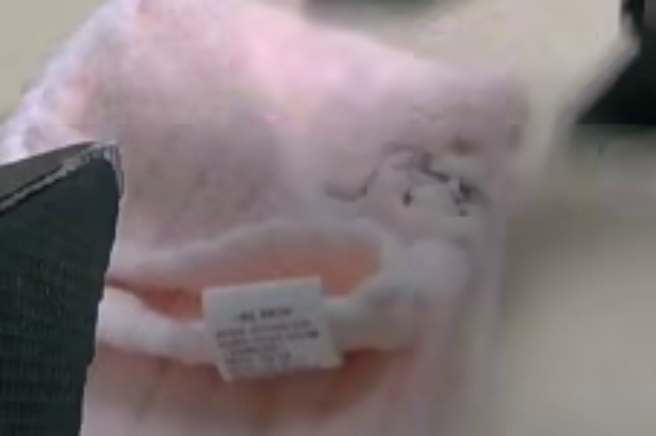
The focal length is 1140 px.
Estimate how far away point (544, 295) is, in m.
0.30
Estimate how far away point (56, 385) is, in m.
0.09
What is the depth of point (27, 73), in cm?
36.2
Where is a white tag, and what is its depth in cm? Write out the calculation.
Location: (261, 324)
Edges: (210, 336), (327, 320)
Span in the image = √((327 - 210)² + (336 - 320)²) = 118 px
Real span ≈ 2.5 cm
Depth = focal length × real span / span in the image = 1140 × 2.5 / 118 = 24.2 cm
